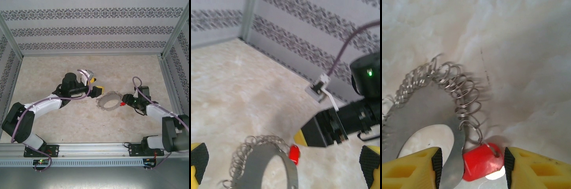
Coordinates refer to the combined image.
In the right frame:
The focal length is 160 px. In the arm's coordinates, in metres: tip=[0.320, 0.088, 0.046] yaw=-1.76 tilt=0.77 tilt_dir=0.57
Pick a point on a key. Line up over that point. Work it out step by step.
Key: at (480, 161)
Where the gripper would land: (496, 144)
Gap right in the image ≈ -0.011 m
Gap up in the image ≈ -0.014 m
Image right, in the arm's axes = (cos(yaw), sin(yaw)) = (cos(-1.76), sin(-1.76)) = (-0.188, -0.982)
Image up, in the arm's axes = (-sin(yaw), cos(yaw)) = (0.982, -0.188)
Move = gap right × image right + gap up × image up = -0.011 × (-0.188, -0.982) + (-0.014) × (0.982, -0.188) = (-0.012, 0.013) m
Goal = tip + move = (0.320, 0.088) + (-0.012, 0.013) = (0.308, 0.101) m
Distance to move = √((-0.012)² + 0.013²) = 0.018 m
Already lined up (within 0.02 m)? 0.018 < 0.02, so yes
